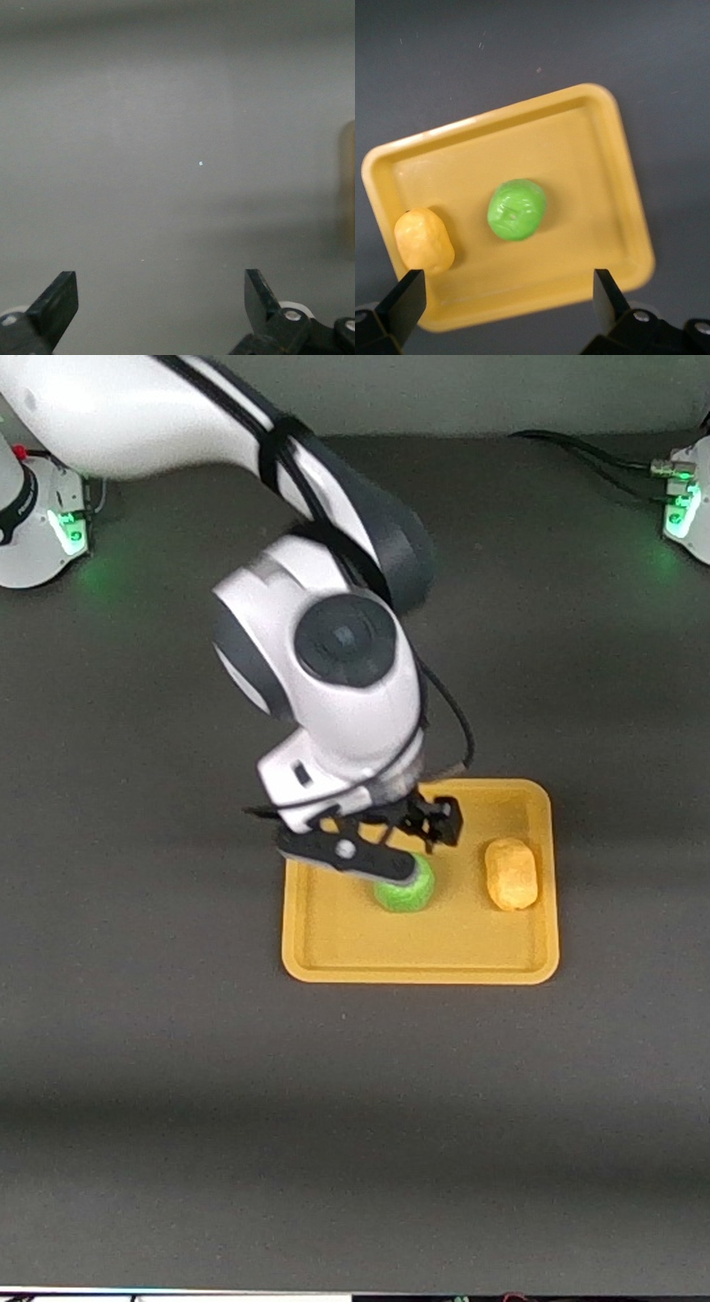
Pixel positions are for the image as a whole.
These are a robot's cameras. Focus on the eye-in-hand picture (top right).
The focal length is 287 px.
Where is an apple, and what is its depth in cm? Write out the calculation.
Location: (517, 209)
Edge pixels: (502, 238), (530, 181)
Size in the image = √((530 − 502)² + (238 − 181)²) = 64 px
True size ≈ 7.6 cm
Distance from the camera = focal length × true size / size in the image = 287 × 7.6 / 64 = 34.1 cm
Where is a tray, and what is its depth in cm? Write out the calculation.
Location: (617, 192)
Edge pixels: (482, 114), (533, 311)
Size in the image = √((533 − 482)² + (311 − 114)²) = 203 px
True size ≈ 26.4 cm
Distance from the camera = focal length × true size / size in the image = 287 × 26.4 / 203 = 37.3 cm
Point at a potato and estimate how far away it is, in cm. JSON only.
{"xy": [424, 241], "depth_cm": 34.3}
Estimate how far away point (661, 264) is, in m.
0.383
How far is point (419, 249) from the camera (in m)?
0.343
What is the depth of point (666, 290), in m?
0.388
